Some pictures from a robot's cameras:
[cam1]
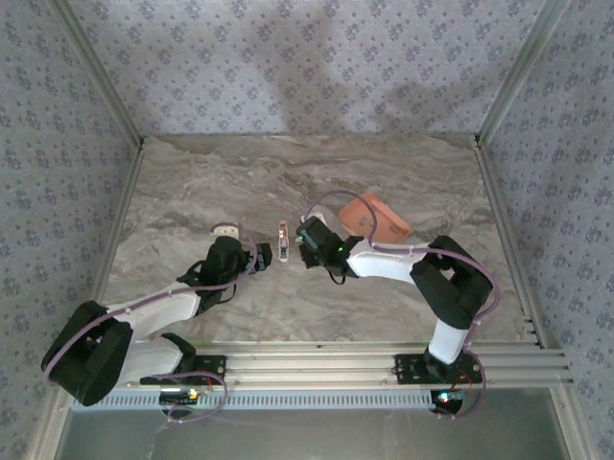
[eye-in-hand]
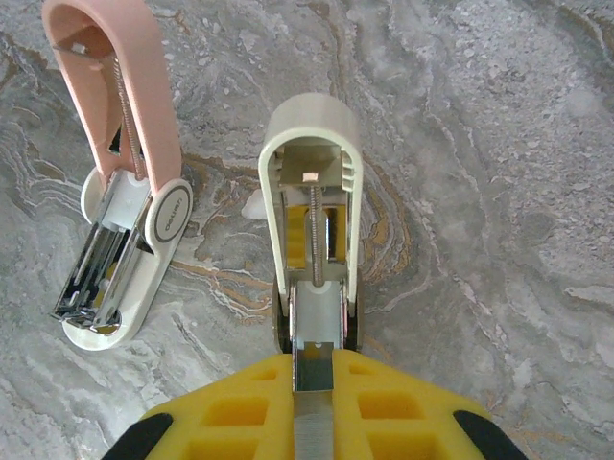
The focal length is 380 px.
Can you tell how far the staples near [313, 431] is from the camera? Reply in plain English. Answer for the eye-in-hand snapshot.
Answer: It's 12.4cm away.
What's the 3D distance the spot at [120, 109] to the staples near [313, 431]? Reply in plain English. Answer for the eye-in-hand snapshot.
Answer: Close to 12.0cm.
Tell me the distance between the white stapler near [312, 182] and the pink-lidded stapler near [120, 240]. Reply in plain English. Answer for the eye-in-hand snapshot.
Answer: Around 7.8cm, point to point.
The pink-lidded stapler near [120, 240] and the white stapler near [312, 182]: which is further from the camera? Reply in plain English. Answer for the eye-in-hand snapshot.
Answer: The pink-lidded stapler is deeper.
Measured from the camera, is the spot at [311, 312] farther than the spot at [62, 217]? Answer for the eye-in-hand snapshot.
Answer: no
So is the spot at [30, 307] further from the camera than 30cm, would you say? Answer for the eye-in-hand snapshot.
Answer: no
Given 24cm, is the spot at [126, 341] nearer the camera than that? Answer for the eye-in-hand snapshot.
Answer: yes
